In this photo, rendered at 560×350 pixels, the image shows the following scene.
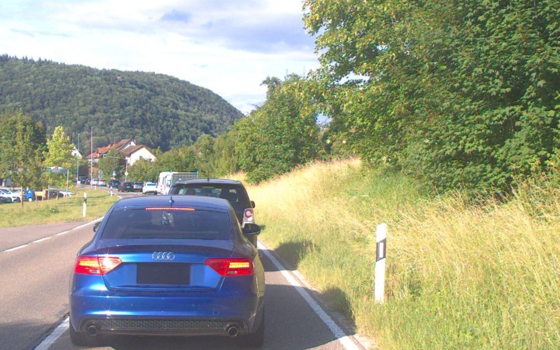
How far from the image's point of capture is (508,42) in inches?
644

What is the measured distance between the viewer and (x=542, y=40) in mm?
16183

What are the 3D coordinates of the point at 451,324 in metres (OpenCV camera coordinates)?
(1.68, 1.39, 7.59)

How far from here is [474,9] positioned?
55.7 ft

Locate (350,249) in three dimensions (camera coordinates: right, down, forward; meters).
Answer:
(1.50, 1.51, 16.44)

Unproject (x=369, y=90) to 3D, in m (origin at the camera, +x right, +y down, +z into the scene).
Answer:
(2.75, -2.46, 23.72)

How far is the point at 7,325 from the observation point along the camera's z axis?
26.4 ft

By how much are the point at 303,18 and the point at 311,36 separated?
2.81ft

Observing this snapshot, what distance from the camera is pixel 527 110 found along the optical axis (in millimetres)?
17266

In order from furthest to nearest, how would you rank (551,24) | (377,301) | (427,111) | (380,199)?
(380,199) > (427,111) > (551,24) > (377,301)

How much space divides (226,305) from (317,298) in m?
4.36

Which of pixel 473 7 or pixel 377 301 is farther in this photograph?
pixel 473 7

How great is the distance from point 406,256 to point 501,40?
20.4ft

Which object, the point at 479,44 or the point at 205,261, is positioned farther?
the point at 479,44

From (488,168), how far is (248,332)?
1255 cm

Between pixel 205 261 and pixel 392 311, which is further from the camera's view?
pixel 392 311

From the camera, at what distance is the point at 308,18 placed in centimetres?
2620

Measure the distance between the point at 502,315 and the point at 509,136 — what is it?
34.2 feet

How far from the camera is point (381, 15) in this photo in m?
23.2

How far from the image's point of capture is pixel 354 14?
81.6 feet

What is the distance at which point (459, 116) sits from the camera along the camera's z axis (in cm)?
1899

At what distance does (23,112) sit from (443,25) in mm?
44219

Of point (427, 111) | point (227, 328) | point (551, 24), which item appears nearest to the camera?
point (227, 328)
